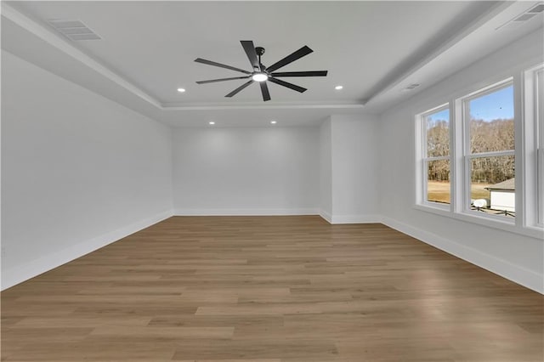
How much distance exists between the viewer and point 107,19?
2.29 m

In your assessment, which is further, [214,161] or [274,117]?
[214,161]

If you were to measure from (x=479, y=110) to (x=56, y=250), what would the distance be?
6.07m

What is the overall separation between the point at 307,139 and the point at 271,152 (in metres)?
1.12

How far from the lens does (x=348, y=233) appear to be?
4645mm

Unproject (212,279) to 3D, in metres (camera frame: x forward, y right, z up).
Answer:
(2.64, -0.68, -1.13)

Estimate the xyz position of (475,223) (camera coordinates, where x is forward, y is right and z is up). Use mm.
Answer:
(3049, 2681, -565)

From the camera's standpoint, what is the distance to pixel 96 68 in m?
3.08

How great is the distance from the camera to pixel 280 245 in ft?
12.9

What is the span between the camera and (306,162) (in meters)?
6.86

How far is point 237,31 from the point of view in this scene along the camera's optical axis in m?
2.51

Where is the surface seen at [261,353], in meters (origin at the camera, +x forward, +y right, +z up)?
(1.56, -0.07, -1.16)

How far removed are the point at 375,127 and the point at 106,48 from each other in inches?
207

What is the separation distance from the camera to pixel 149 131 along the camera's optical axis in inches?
221

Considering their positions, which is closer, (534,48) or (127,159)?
(534,48)

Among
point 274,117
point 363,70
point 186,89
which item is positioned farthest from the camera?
point 274,117

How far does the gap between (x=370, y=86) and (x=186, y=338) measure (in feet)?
14.7

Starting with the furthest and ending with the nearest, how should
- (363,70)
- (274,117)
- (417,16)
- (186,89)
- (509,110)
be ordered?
(274,117)
(186,89)
(363,70)
(509,110)
(417,16)

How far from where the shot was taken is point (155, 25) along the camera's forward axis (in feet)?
7.86

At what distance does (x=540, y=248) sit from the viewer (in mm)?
2309

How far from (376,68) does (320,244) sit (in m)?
2.91

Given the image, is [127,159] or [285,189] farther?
[285,189]

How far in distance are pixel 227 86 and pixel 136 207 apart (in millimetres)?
3273
